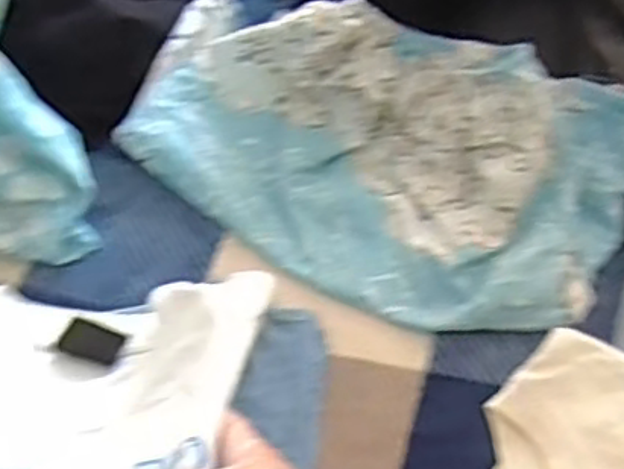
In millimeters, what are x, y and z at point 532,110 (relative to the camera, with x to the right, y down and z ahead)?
(157, -88, 638)

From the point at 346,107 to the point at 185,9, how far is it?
0.158 metres

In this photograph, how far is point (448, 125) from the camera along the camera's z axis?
2.188 feet

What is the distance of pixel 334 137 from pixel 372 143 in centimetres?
3.1

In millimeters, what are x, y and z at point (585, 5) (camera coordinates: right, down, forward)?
(207, -172, 679)

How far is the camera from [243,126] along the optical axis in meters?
0.730

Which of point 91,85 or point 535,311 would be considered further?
point 91,85

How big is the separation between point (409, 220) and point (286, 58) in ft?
0.541

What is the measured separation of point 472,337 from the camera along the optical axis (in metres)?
0.621

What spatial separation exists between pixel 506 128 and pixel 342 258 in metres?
0.152

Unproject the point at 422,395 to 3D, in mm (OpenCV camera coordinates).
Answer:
(77, 112, 608)

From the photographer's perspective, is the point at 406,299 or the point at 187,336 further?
the point at 406,299

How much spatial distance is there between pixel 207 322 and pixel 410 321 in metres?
0.156

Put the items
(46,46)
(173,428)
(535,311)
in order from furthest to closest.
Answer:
(46,46) → (535,311) → (173,428)

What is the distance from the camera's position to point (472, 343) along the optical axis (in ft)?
2.036

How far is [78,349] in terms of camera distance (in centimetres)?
63.2

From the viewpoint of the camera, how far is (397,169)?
0.692 meters

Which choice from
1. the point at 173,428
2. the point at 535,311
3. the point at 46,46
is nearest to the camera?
the point at 173,428

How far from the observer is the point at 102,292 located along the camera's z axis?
2.230ft

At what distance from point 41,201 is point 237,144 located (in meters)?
0.153

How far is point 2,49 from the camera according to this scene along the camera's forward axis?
2.231 ft

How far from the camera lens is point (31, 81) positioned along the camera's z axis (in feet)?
2.268

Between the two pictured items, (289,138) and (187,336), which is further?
(289,138)
